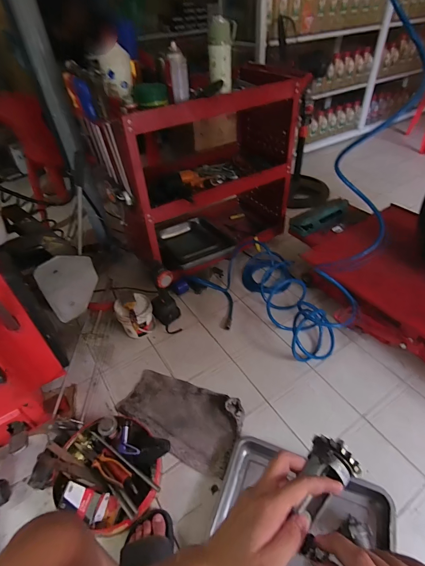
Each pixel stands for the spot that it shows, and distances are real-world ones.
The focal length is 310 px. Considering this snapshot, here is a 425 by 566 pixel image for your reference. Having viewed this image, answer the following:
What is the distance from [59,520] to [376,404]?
0.865 m

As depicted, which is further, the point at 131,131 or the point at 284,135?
the point at 284,135

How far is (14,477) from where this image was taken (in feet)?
2.773

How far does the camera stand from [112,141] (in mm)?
920

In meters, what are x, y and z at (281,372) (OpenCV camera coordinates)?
(0.230, 0.298, 1.049)

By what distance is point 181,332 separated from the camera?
1172 mm

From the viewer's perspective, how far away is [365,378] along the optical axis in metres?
0.988

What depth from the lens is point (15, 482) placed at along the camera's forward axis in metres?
0.837

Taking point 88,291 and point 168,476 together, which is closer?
point 168,476

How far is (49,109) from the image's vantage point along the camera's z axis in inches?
41.89

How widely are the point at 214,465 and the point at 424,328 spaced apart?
0.786 meters

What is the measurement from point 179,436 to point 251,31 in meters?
1.988

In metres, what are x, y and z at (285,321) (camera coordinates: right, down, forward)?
(0.279, 0.146, 1.195)

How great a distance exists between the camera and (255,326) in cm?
117.7

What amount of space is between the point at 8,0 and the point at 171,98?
1.742 feet

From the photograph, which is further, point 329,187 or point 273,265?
point 329,187

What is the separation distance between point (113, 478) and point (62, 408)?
0.279 metres

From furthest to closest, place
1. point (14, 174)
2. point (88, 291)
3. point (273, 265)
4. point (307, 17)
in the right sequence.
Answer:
1. point (14, 174)
2. point (307, 17)
3. point (273, 265)
4. point (88, 291)

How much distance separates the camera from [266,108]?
4.320 ft

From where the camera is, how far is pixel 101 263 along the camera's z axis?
57.32 inches

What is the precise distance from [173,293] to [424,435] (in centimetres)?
93.6

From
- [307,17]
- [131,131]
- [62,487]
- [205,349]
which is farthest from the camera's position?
[307,17]

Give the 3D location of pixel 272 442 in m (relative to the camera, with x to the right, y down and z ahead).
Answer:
(0.168, 0.446, 0.876)
